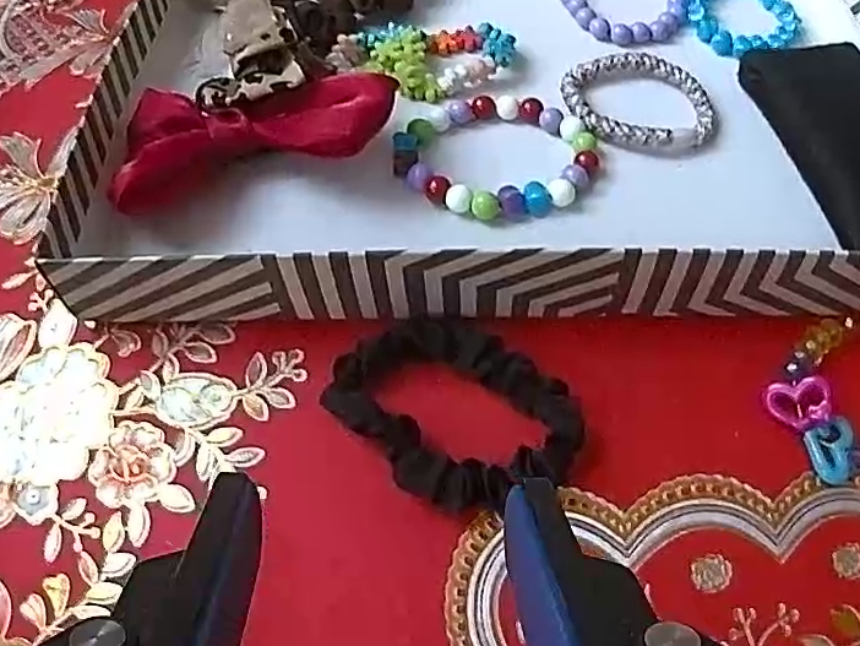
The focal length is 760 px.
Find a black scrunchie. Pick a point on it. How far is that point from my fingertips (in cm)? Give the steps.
Where the fingertips would meet: at (376, 519), depth ~ 13.1 cm
Black scrunchie: at (452, 483), depth ~ 20.1 cm
Ahead = object depth - fingertip depth = 20.1 - 13.1 = 7.0 cm
Right of the fingertips ~ 2.0 cm
Down from the fingertips ~ 0.9 cm
Total distance = sqrt(ahead**2 + right**2 + down**2) = sqrt(7.0**2 + 2.0**2 + 0.9**2) = 7.3 cm
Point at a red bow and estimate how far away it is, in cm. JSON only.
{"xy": [330, 118], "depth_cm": 24.8}
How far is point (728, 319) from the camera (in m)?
0.227
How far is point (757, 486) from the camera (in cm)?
19.8
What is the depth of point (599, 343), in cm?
23.0
